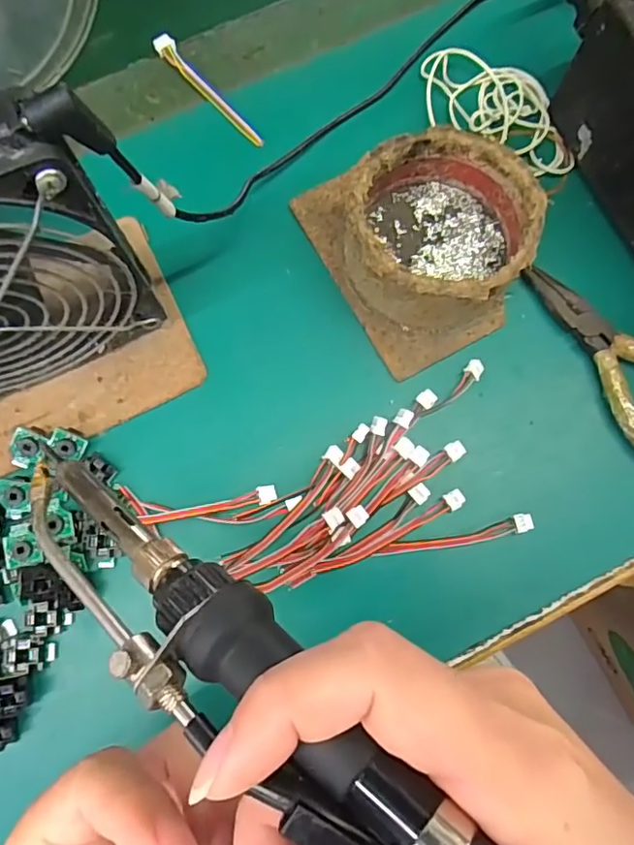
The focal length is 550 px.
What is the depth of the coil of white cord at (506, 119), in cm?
29.0
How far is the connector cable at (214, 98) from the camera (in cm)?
29.4
